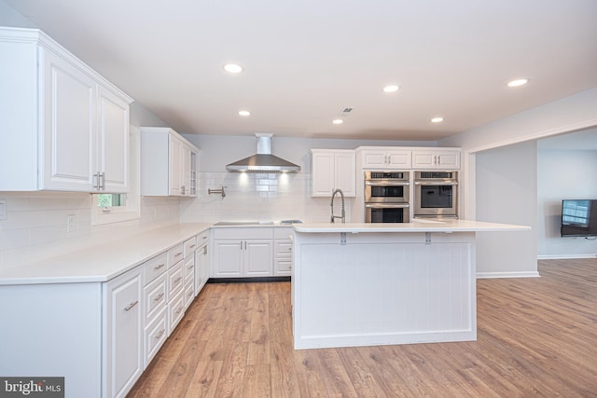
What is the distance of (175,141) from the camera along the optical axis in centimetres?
346

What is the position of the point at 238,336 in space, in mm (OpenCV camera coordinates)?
(-555, 1274, 2541)

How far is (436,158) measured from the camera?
434cm

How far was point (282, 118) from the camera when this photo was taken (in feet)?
12.0

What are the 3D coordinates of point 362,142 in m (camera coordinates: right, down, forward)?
(1.15, -1.03, 4.98)

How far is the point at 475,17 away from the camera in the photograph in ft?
5.18

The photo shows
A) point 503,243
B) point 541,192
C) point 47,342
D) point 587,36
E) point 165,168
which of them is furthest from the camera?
point 541,192

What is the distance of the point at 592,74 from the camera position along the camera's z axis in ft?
7.63

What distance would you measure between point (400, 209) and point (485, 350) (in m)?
2.30

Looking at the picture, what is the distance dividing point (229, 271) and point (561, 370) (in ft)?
11.9

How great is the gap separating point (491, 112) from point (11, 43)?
4.29 meters

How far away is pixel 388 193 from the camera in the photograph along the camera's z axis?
170 inches

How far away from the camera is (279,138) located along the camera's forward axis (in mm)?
4770

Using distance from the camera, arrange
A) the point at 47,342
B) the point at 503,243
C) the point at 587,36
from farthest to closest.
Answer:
the point at 503,243 → the point at 587,36 → the point at 47,342

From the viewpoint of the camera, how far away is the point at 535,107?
317 centimetres

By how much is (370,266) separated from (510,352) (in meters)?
1.30

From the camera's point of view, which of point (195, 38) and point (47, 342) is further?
point (195, 38)

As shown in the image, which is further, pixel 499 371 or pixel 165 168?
pixel 165 168

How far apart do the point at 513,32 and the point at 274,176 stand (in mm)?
3574

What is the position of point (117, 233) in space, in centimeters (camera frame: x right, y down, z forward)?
(-176, 33, 267)

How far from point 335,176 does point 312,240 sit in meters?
2.30

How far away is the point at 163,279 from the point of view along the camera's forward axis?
226 centimetres

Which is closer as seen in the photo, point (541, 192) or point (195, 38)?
point (195, 38)
